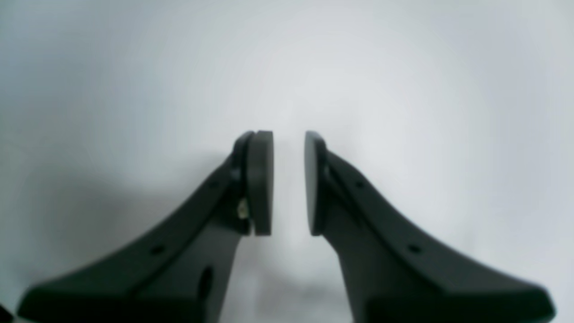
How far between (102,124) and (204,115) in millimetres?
75

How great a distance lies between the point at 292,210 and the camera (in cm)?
15.8

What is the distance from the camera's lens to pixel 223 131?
0.173m

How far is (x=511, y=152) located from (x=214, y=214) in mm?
194

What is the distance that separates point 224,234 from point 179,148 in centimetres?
11.1

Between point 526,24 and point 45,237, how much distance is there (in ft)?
1.261

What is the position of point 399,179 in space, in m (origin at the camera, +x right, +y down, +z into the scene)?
(0.073, 0.012, 0.162)

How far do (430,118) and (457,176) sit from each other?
0.044 meters

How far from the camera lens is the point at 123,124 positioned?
0.582 ft

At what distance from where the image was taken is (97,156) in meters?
0.171

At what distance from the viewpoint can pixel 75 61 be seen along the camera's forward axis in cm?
19.3

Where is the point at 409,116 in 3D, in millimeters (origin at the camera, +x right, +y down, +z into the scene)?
(86, -32, 174)

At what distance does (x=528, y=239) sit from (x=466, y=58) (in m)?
0.131

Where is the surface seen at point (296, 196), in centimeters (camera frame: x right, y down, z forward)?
(0.6, 2.3, 16.1)

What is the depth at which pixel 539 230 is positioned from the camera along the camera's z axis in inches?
5.80

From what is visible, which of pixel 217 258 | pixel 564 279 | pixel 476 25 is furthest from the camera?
pixel 476 25

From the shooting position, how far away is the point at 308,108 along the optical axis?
0.178 metres

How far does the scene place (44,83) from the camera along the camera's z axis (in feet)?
0.617

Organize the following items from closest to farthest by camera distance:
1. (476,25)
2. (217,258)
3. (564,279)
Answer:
(217,258), (564,279), (476,25)

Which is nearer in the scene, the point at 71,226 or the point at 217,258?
the point at 217,258

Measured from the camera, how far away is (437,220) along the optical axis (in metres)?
0.154

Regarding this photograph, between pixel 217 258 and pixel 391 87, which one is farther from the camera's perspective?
pixel 391 87

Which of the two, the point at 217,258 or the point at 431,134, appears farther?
the point at 431,134
